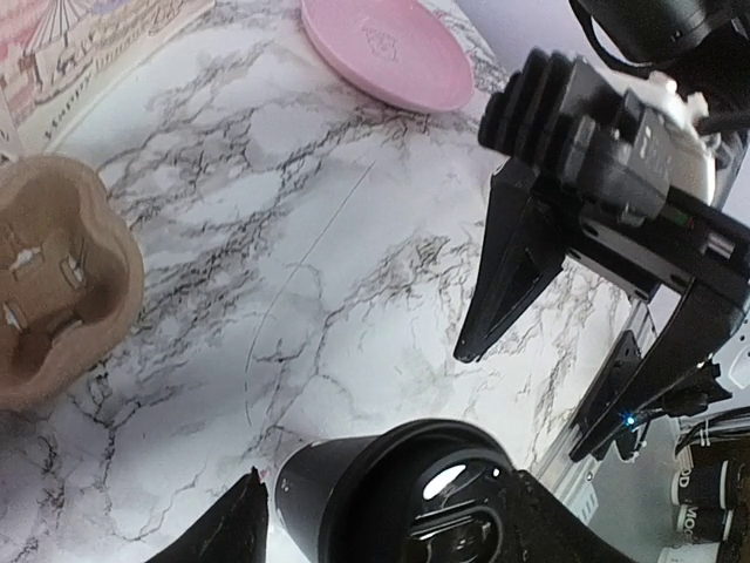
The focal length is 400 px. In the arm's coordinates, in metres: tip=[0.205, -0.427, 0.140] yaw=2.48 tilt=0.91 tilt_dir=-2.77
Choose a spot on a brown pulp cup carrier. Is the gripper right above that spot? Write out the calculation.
Brown pulp cup carrier: pixel (72, 263)
Going straight down, the gripper lands at: (344, 483)
Error right in the picture ≈ -0.114 m
Error up in the picture ≈ 0.089 m
Picture right, in the arm's axes = (cos(yaw), sin(yaw)) = (cos(2.48), sin(2.48)) = (-0.789, 0.614)
Picture up, in the arm's axes = (-sin(yaw), cos(yaw)) = (-0.614, -0.789)
Move = error right × picture right + error up × picture up = -0.114 × (-0.789, 0.614) + 0.089 × (-0.614, -0.789) = (0.035, -0.140) m
Target = tip + move = (0.205, -0.427) + (0.035, -0.140) = (0.240, -0.567) m
Distance to move = √(0.035² + (-0.140)²) = 0.144 m
Lined up (within 0.02 m)? 0.144 ≥ 0.02, so no
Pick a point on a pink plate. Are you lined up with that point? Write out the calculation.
Pink plate: pixel (387, 46)
Going straight down, the gripper lands at: (344, 483)
Error right in the picture ≈ 0.088 m
Error up in the picture ≈ 0.366 m
Picture right, in the arm's axes = (cos(yaw), sin(yaw)) = (cos(2.48), sin(2.48)) = (-0.789, 0.614)
Picture up, in the arm's axes = (-sin(yaw), cos(yaw)) = (-0.614, -0.789)
Move = error right × picture right + error up × picture up = 0.088 × (-0.789, 0.614) + 0.366 × (-0.614, -0.789) = (-0.294, -0.235) m
Target = tip + move = (0.205, -0.427) + (-0.294, -0.235) = (-0.089, -0.662) m
Distance to move = √((-0.294)² + (-0.235)²) = 0.376 m
Lined up (within 0.02 m)? 0.376 ≥ 0.02, so no
